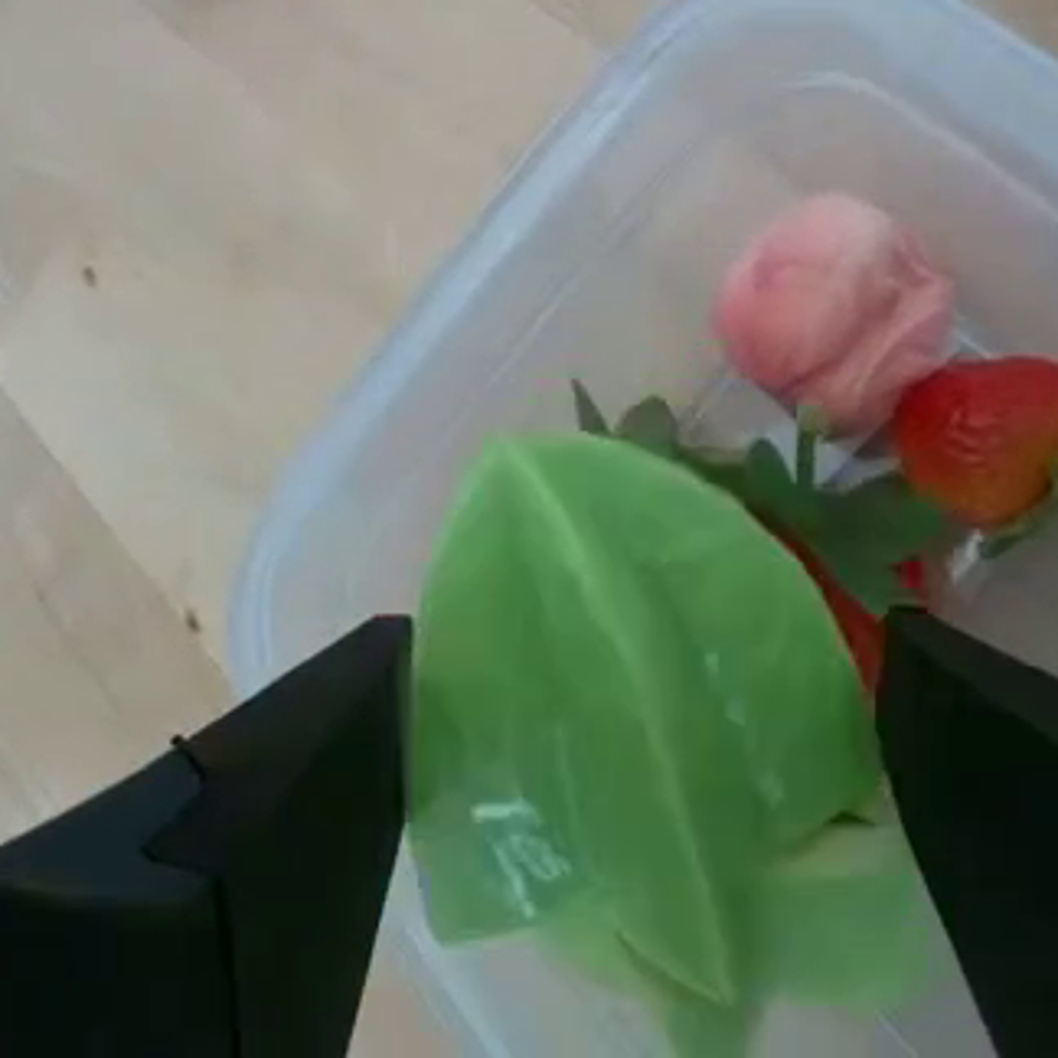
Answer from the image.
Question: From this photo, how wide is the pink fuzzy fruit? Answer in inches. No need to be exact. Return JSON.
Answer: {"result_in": 1}

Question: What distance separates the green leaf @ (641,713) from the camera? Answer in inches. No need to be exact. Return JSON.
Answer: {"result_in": 4}

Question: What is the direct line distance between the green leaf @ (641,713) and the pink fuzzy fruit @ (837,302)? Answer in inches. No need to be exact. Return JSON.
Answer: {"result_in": 3}

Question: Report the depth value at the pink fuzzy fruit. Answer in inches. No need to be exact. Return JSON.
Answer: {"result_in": 6}

